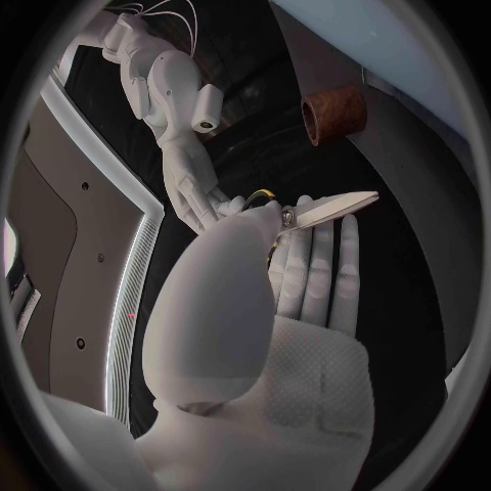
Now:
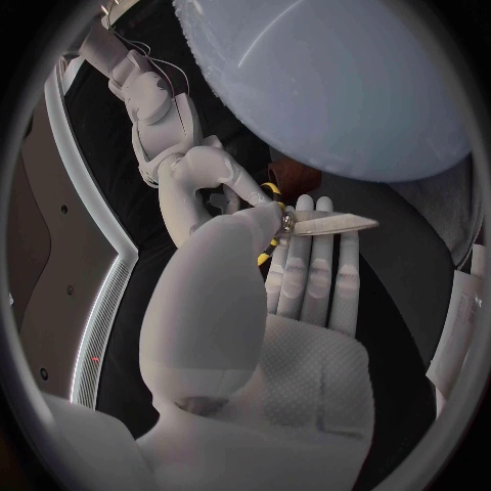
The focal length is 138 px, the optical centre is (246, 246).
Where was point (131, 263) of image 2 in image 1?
[158, 220]
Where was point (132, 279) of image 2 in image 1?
[160, 235]
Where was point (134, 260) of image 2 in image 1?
[160, 216]
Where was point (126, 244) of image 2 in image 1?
[151, 203]
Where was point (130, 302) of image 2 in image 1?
[160, 257]
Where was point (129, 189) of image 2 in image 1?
[148, 149]
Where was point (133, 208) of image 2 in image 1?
[154, 166]
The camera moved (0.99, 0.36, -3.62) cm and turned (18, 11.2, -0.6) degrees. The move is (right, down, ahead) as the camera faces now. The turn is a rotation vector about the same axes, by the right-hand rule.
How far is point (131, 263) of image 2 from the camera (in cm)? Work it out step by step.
Same point in image 1: (158, 220)
Lens distortion: too large to triangulate
Depth by eye ≈ 122.4 cm
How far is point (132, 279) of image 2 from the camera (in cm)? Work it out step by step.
Same point in image 1: (160, 235)
Lens distortion: too large to triangulate
Depth by eye ≈ 113.0 cm
